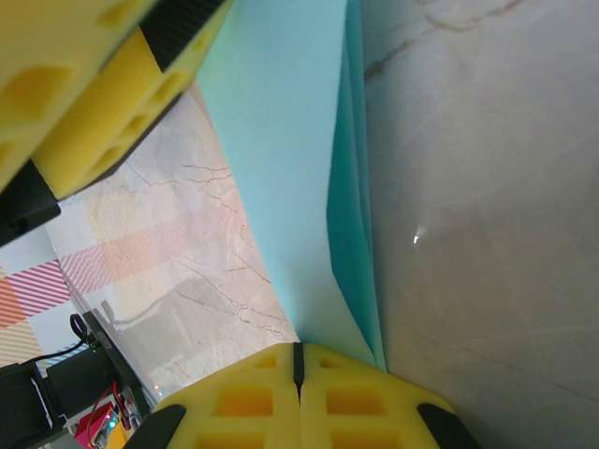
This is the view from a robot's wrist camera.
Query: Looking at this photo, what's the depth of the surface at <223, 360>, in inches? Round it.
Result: 6 inches
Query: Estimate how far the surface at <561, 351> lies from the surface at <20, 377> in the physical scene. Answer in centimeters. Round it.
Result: 48 centimeters
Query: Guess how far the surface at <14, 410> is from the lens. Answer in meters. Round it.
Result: 0.36 meters
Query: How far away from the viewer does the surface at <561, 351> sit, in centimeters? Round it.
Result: 5 centimeters
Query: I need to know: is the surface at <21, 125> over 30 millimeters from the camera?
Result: yes
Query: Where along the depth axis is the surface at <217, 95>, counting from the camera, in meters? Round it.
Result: 0.08 meters
